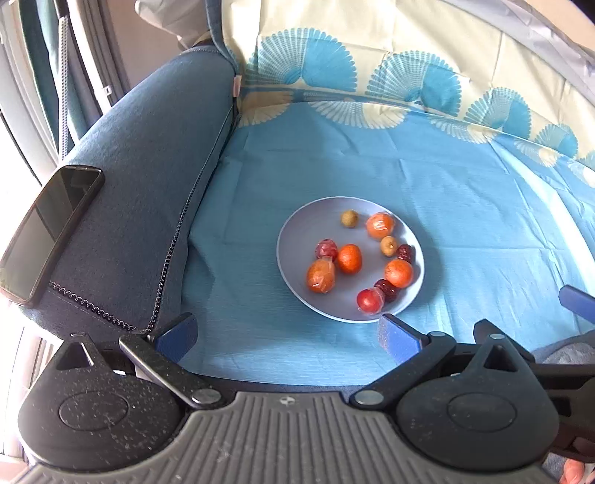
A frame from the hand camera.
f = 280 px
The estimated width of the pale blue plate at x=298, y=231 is 199 mm.
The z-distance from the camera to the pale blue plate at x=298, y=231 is 377 mm.
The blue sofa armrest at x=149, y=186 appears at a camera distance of 295 mm.
